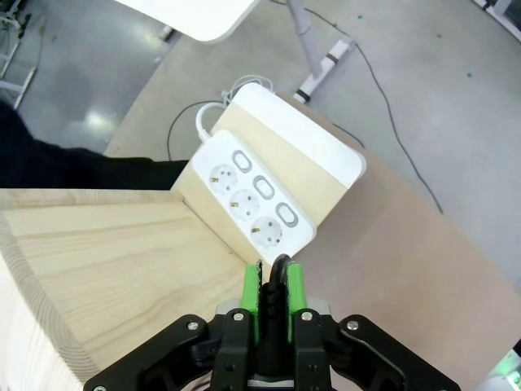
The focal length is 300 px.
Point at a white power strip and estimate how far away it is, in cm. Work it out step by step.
Pixel: (259, 205)
Endpoints: (207, 141), (296, 251)
Size in pixels = √((296 - 207)² + (251 - 141)²) = 141 px
Real size ≈ 17.4 cm
Distance = focal length · real size / size in pixels = 300 · 17.4 / 141 = 37.0 cm
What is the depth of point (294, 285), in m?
0.124
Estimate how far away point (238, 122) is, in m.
0.392
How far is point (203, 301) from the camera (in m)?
0.256
